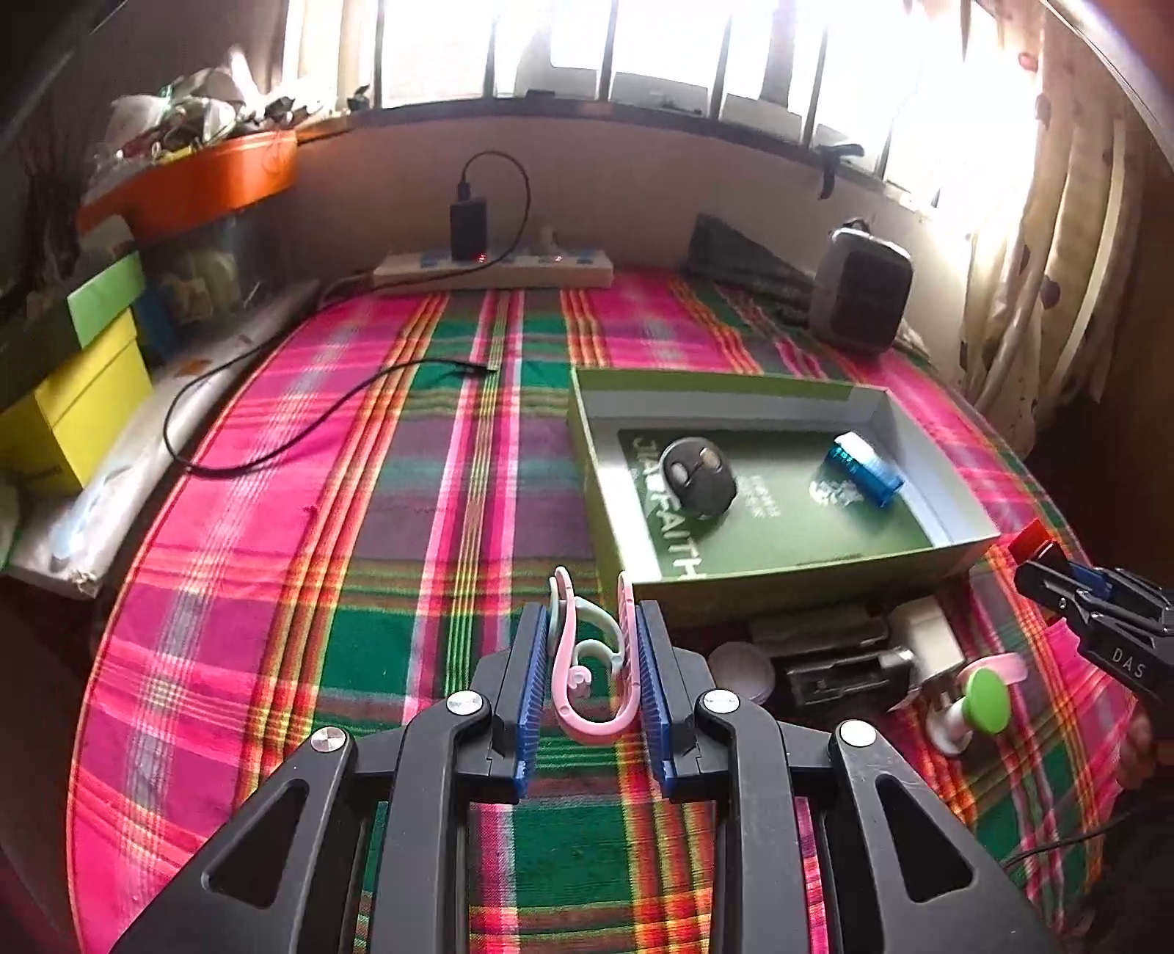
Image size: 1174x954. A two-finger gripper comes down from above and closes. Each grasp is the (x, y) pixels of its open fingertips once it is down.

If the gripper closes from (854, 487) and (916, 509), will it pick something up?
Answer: No

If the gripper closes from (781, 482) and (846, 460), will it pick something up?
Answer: No

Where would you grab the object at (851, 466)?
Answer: [[820, 435], [909, 518]]

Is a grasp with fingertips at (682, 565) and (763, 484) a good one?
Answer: No

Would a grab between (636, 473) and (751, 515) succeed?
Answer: Yes

